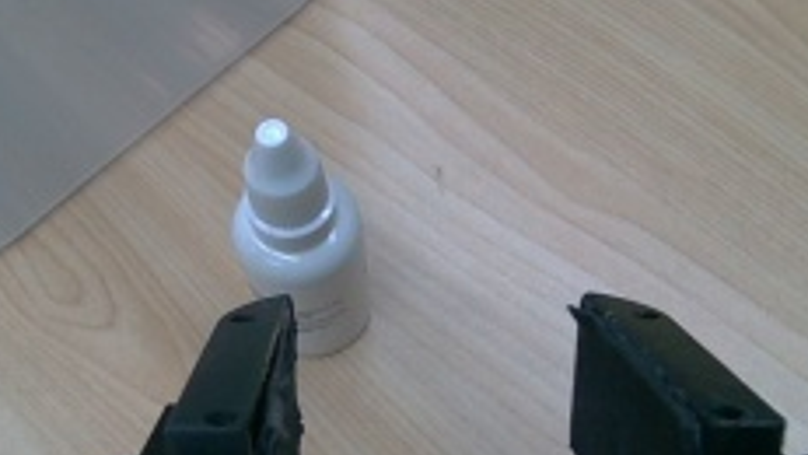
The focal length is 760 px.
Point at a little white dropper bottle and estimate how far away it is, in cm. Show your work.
Location: (299, 225)
Edges: (241, 261), (357, 212)
Apparent size = √((357 - 241)² + (261 - 212)²) = 126 px
Physical size ≈ 2.9 cm
Depth = focal length × physical size / apparent size = 760 × 2.9 / 126 = 17.5 cm
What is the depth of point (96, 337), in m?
0.219
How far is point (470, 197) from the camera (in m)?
0.234
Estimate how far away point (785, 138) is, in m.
0.239
